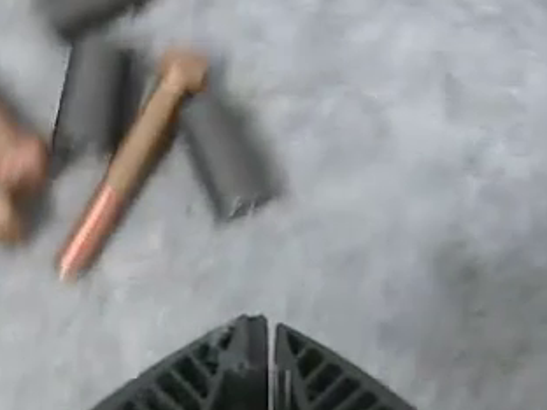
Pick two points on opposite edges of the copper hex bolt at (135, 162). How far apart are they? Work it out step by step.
Actual span ≈ 7.3 cm
Edge pixels: (76, 276), (192, 53)
Apparent span = √((192 − 76)² + (276 − 53)²) = 251 px
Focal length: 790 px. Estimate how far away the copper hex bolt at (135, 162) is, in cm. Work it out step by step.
Depth = focal length × actual span ÷ apparent span = 790 × 7.3 ÷ 251 = 23.0 cm
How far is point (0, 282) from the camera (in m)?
0.225
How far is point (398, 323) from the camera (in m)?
0.229
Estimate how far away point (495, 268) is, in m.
0.235
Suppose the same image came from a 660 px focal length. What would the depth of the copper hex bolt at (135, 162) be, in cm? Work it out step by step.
Depth = focal length × actual span ÷ apparent span = 660 × 7.3 ÷ 251 = 19.2 cm
